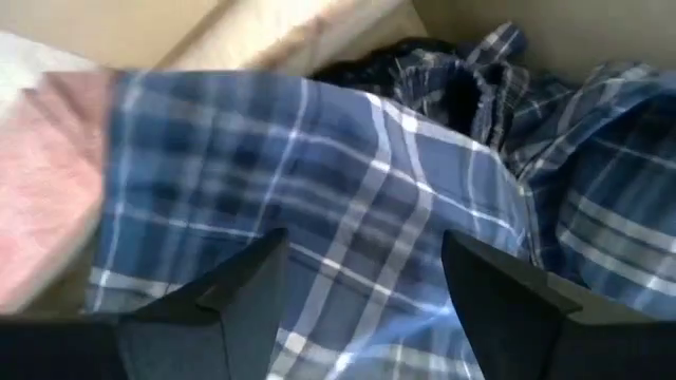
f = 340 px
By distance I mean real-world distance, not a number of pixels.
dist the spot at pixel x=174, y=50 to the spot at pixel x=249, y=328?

~0.261 m

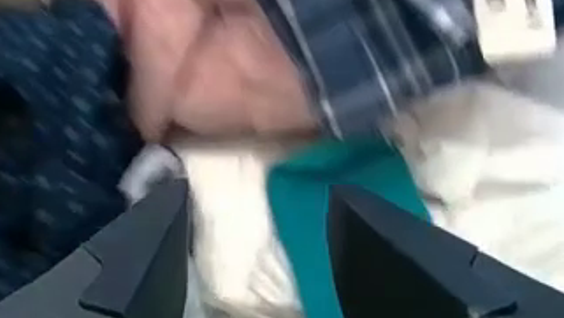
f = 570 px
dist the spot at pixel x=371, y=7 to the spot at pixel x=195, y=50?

~0.099 m

